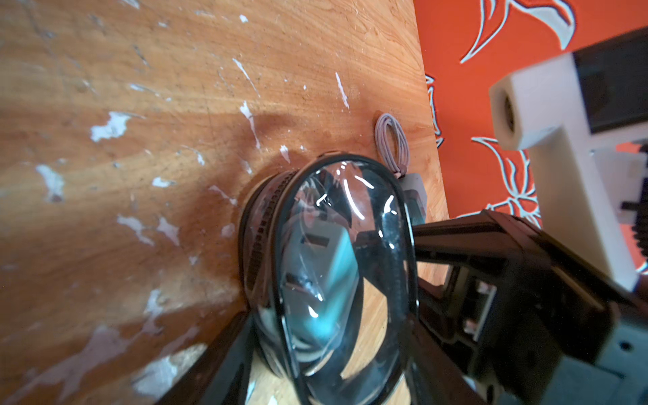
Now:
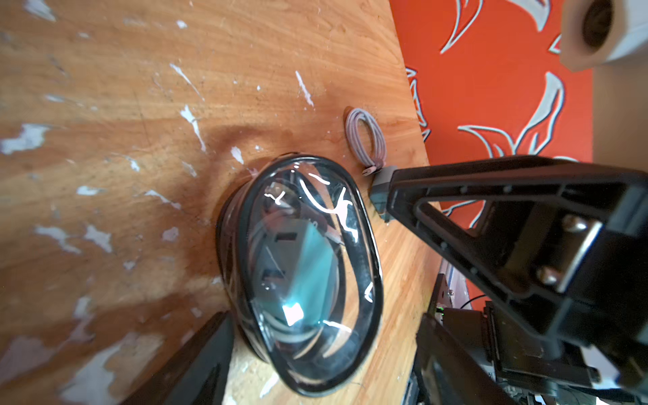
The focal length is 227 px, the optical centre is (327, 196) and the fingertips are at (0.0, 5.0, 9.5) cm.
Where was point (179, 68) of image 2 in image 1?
[240, 63]
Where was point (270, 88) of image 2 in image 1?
[314, 88]
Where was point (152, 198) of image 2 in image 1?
[214, 193]
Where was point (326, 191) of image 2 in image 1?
[368, 197]
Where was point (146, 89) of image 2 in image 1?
[212, 83]
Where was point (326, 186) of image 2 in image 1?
[369, 192]
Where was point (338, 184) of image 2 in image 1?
[384, 191]
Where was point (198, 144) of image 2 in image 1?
[253, 141]
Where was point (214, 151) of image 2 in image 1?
[266, 148]
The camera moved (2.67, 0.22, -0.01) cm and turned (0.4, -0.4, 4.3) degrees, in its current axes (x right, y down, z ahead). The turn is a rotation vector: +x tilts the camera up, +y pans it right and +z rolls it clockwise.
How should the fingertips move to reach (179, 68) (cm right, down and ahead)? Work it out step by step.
Same point in image 1: (240, 63)
Lens distortion: small
Without the rotation = (240, 63) rotated by (-0.4, 0.4, -4.3) degrees = (233, 72)
Shift in x = 233 - 179 = 54 px
Pixels from centre = 233 - 327 = -94 px
Depth = (focal length × move right - pixels from centre × move ahead) / shift = (227 × 2.67 - (-94) × (-0.01)) / 54 = (606.09 - 0.94) / 54 = 605.15 / 54 = 11.2 cm
Right of the camera ≈ -7.4 cm
Down from the camera ≈ -5.9 cm
From the fingertips = (right, down, depth) - fingertips = (-7.4, -5.9, 11.2) - (0.0, 5.0, 9.5) = (-7.4, -10.9, 1.7) cm
Is that point where the fingertips would close? no
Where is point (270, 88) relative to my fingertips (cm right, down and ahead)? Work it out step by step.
Same point in image 1: (314, 88)
Lens distortion: small
Without the rotation = (314, 88) rotated by (-0.4, 0.4, -4.3) degrees = (308, 91)
Shift in x = 308 - 270 = 38 px
Pixels from centre = 308 - 327 = -19 px
Depth = (focal length × move right - pixels from centre × move ahead) / shift = (227 × 2.67 - (-19) × (-0.01)) / 38 = (606.09 - 0.19) / 38 = 605.9 / 38 = 15.9 cm
Right of the camera ≈ -4.0 cm
Down from the camera ≈ -7.0 cm
From the fingertips = (right, down, depth) - fingertips = (-4.0, -7.0, 15.9) - (0.0, 5.0, 9.5) = (-4.0, -12.0, 6.4) cm
Is that point where the fingertips would close? no
